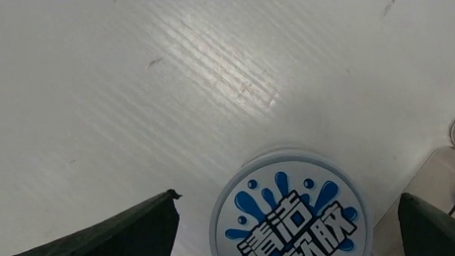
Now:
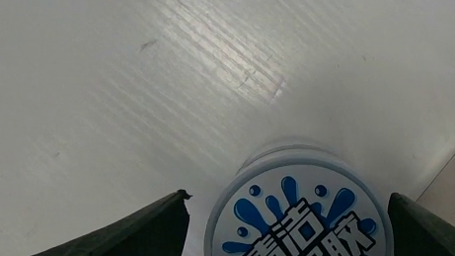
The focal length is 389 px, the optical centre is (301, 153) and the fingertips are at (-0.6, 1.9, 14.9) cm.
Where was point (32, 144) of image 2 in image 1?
[50, 152]
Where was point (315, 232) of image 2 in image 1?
[304, 220]
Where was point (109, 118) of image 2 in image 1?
[120, 127]
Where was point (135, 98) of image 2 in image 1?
[144, 109]
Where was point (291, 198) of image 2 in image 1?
[284, 190]
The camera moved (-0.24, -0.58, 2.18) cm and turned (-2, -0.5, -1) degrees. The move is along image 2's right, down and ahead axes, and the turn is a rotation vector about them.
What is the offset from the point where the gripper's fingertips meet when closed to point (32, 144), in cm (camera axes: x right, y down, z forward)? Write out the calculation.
In image 1: (50, 152)
Lens distortion: small
Without the rotation = (50, 152) rotated by (2, 0.5, 1) degrees = (55, 134)
Disparity in x = 55 - 32 = 23 px
Pixels from centre = 55 - 301 = -246 px
Depth = (focal length × move right - pixels from centre × move ahead) / disparity = (389 × (-0.24) - (-246) × 2.18) / 23 = (-93.36 - (-536.28)) / 23 = 442.92 / 23 = 19.3 cm
Right of the camera ≈ -13.6 cm
Down from the camera ≈ -0.4 cm
Offset = (right, down, depth) - fingertips = (-13.6, -0.4, 19.3) - (-0.6, 1.9, 14.9) = (-13.0, -2.3, 4.4) cm
Between the fingers? no
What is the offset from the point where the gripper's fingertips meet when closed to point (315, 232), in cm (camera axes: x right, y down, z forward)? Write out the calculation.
In image 1: (304, 220)
Lens distortion: small
Without the rotation = (304, 220) rotated by (2, 0.5, 1) degrees = (306, 206)
Disparity in y = 206 - 232 = -26 px
Pixels from centre = 206 - 153 = 53 px
Depth = (focal length × move down - pixels from centre × move ahead) / disparity = (389 × (-0.58) - 53 × 2.18) / (-26) = (-225.62 - 115.54) / (-26) = -341.16 / (-26) = 13.1 cm
Right of the camera = (x - centre x) × depth / focal length = (315 - 301) × 13.1 / 389 = 0.5 cm
Down from the camera = (y - centre y) × depth / focal length = (232 - 153) × 13.1 / 389 = 2.7 cm
Offset = (right, down, depth) - fingertips = (0.5, 2.7, 13.1) - (-0.6, 1.9, 14.9) = (1.1, 0.8, -1.8) cm
Between the fingers? yes
